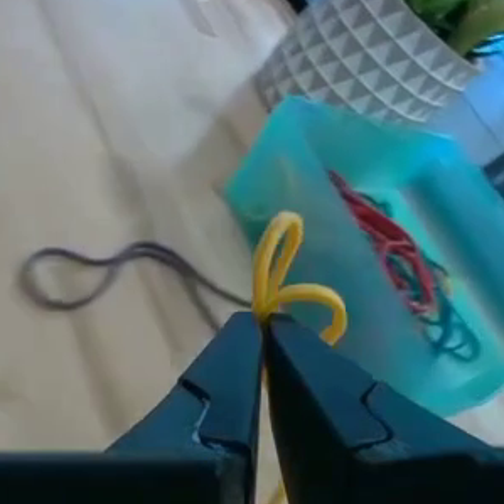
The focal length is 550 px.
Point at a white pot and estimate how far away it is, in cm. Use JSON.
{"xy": [361, 58], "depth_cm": 38.0}
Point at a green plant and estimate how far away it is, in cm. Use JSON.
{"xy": [469, 0], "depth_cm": 37.2}
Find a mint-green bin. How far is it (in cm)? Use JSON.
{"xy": [405, 166], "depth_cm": 46.2}
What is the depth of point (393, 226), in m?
0.35
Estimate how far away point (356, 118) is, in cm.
35.8
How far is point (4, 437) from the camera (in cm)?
17.9
